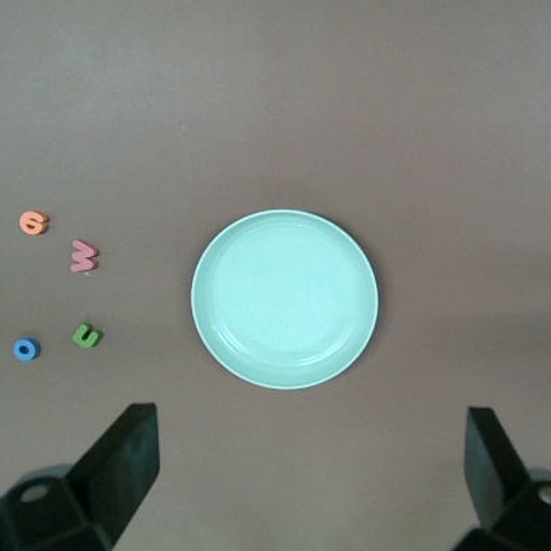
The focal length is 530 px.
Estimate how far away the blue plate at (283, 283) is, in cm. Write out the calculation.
Physical size ≈ 19.7 cm
Edges: (191, 299), (377, 299)
Apparent size = 377 - 191 = 186 px
Distance from the camera = focal length × physical size / apparent size = 530 × 19.7 / 186 = 56.1 cm
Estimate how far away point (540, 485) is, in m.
0.109
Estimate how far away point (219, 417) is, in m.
0.607
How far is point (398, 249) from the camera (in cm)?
57.0
